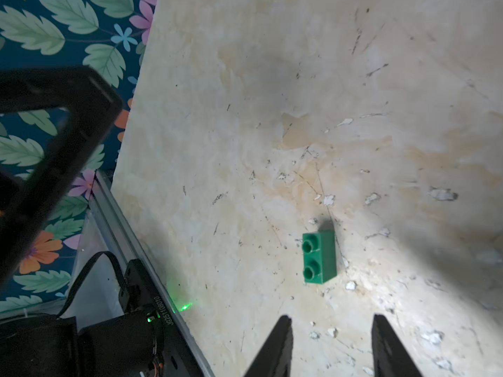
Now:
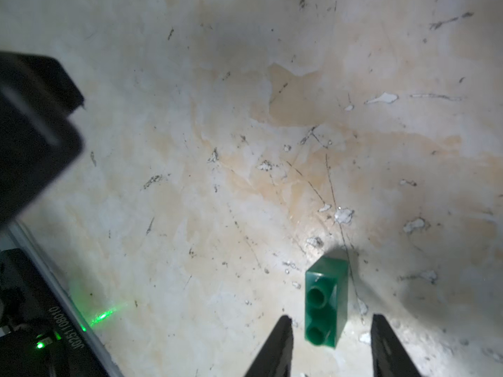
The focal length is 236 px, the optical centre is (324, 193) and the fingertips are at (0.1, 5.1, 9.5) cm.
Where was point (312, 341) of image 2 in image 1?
[307, 280]
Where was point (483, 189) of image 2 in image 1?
[409, 166]
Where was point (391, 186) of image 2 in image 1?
[355, 175]
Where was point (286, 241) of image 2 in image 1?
[296, 224]
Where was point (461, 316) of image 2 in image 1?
[408, 258]
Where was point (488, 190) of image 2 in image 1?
[412, 167]
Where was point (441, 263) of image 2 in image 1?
[390, 221]
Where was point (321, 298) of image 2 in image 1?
[309, 247]
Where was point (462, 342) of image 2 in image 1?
[411, 277]
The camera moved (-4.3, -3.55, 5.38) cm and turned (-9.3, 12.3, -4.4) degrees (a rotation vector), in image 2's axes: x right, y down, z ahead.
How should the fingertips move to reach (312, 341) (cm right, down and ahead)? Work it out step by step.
Same point in image 1: (307, 280)
Lens distortion: small
With the camera's turn undone = (307, 280) rotated by (9.3, -12.3, 4.4) degrees = (251, 238)
Disparity in y = 238 - 341 = -103 px
Pixels from centre = 238 - 193 = 45 px
Depth = (focal length * move down - pixels from centre * move ahead) / disparity = (236 * (-3.55) - 45 * 5.38) / (-103) = (-837.8 - 242.1) / (-103) = -1079.9 / (-103) = 10.5 cm
Right of the camera: about -0.5 cm
Down from the camera: about 6.2 cm
From the fingertips = (right, down, depth) - fingertips = (-0.5, 6.2, 10.5) - (0.1, 5.1, 9.5) = (-0.6, 1.1, 1.0) cm
Is that point where the fingertips would close? maybe
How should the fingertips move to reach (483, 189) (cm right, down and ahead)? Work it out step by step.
Same point in image 1: (409, 166)
Lens distortion: small
With the camera's turn undone = (409, 166) rotated by (9.3, -12.3, 4.4) degrees = (360, 133)
Disparity in x = 360 - 483 = -123 px
Pixels from centre = 360 - 324 = 36 px
Depth = (focal length * move right - pixels from centre * move ahead) / disparity = (236 * (-4.3) - 36 * 5.38) / (-123) = (-1014.8 - 193.68) / (-123) = -1208.48 / (-123) = 9.8 cm
Right of the camera = (x - centre x) * depth / focal length = (483 - 324) * 9.8 / 236 = 6.6 cm
Down from the camera = (y - centre y) * depth / focal length = (189 - 193) * 9.8 / 236 = -0.2 cm
From the fingertips = (right, down, depth) - fingertips = (6.6, -0.2, 9.8) - (0.1, 5.1, 9.5) = (6.5, -5.3, 0.3) cm
Is that point where the fingertips would close? no
